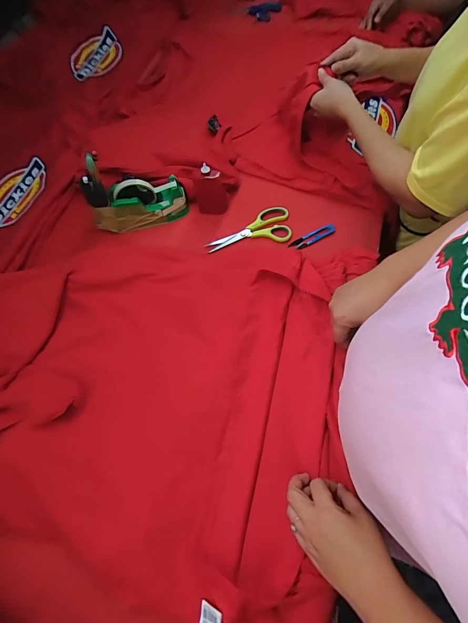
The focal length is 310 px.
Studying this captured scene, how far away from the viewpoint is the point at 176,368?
533 millimetres

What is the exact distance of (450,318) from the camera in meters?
0.21

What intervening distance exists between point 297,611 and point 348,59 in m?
0.93

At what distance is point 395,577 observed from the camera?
32.2 centimetres

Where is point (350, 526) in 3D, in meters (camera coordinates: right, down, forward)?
(0.136, 0.251, 0.363)

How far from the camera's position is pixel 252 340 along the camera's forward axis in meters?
0.54

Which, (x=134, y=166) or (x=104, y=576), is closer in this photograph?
(x=104, y=576)

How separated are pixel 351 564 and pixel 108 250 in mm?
620

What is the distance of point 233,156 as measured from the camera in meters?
0.71

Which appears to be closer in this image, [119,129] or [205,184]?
[205,184]

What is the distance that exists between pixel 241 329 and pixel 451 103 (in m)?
0.45

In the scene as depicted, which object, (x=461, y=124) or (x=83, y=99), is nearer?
(x=461, y=124)

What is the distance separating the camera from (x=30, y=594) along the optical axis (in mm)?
437

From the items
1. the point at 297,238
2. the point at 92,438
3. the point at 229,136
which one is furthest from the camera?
the point at 229,136

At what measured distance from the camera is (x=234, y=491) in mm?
455

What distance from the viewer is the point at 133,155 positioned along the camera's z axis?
0.69 m

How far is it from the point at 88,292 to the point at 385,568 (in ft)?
1.92

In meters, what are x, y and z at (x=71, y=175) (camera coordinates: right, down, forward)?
(-0.376, -0.314, 0.720)

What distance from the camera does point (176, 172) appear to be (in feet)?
2.17

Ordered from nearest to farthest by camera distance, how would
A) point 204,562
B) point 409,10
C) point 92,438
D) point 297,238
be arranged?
point 204,562
point 92,438
point 297,238
point 409,10

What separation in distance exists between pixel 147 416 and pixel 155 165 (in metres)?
0.51

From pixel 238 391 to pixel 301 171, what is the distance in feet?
1.65

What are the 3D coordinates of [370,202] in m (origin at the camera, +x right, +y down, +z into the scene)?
(0.289, -0.231, 0.659)
